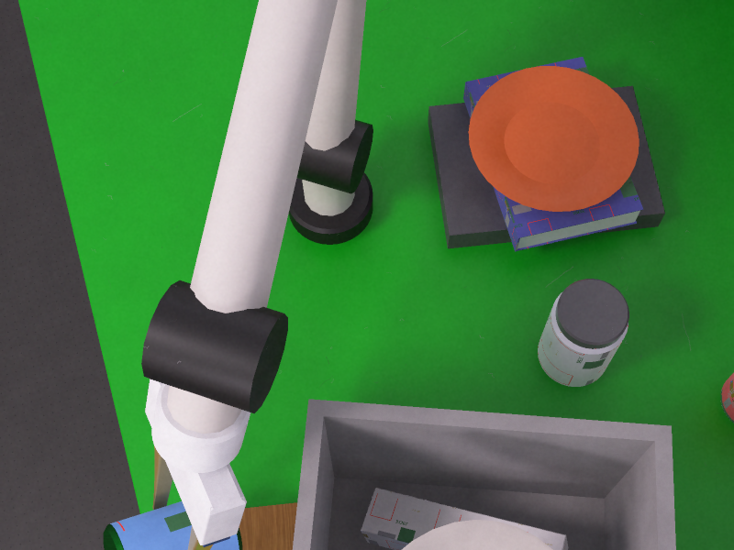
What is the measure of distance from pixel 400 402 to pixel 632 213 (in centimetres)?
32.0

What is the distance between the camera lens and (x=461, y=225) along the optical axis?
3.801ft

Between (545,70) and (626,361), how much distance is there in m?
0.333

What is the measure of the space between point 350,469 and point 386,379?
121 millimetres

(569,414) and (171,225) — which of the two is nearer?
(569,414)

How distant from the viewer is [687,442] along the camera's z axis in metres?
1.093

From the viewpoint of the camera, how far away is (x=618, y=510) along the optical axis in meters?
0.992

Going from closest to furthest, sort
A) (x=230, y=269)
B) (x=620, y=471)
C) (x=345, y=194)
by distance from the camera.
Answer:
(x=230, y=269), (x=620, y=471), (x=345, y=194)

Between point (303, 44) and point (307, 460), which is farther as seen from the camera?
point (307, 460)

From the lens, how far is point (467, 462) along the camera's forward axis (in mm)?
980

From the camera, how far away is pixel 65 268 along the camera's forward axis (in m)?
2.225

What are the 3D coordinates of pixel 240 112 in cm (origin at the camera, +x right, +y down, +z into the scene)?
(-8.9, -11.4, 74.6)

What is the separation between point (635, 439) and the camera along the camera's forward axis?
0.869 m

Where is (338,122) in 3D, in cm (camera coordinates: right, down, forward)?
(-2.8, -14.8, 102.7)

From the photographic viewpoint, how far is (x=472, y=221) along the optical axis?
116.1 centimetres

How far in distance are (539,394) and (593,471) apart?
0.507ft

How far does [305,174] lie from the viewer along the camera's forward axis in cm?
107.4
